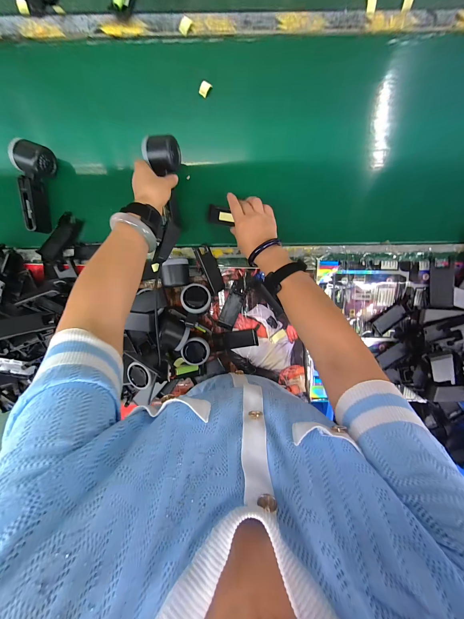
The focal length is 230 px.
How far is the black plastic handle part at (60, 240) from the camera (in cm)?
49.3
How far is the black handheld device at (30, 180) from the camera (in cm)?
45.5
